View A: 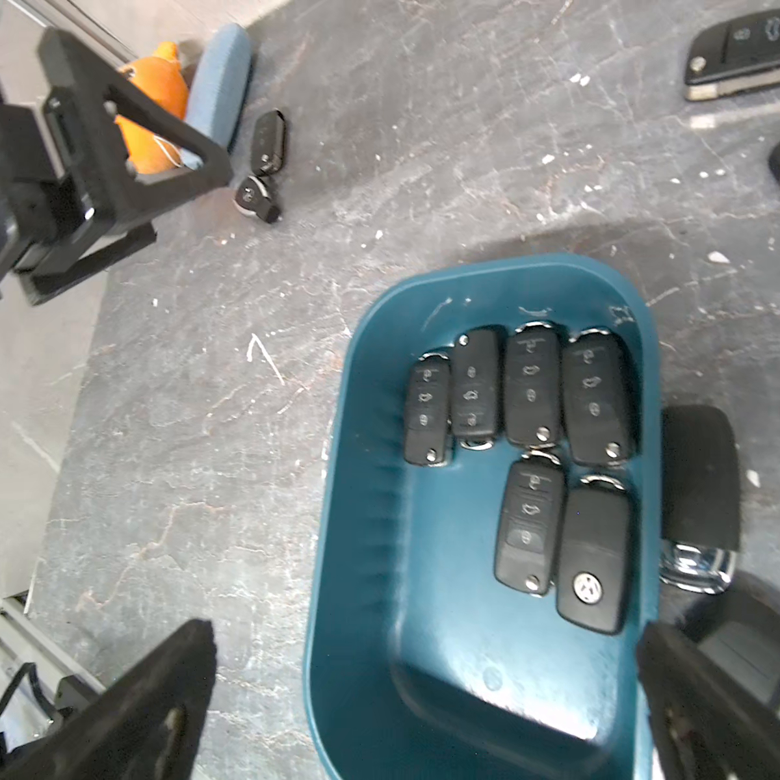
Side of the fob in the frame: right.
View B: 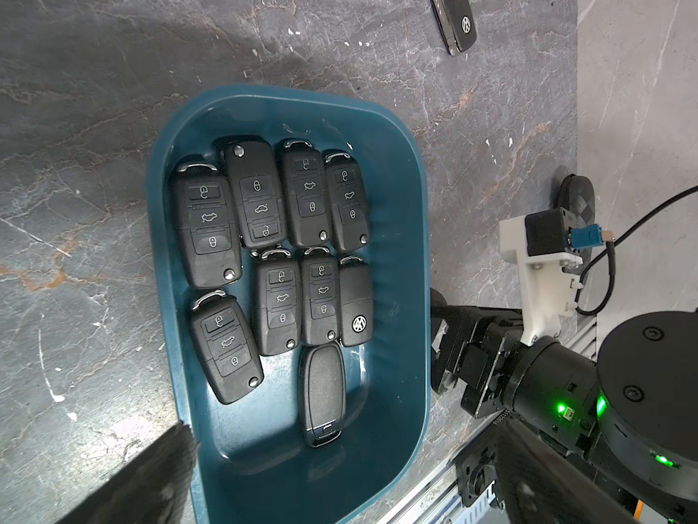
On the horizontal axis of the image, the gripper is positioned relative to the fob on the right.
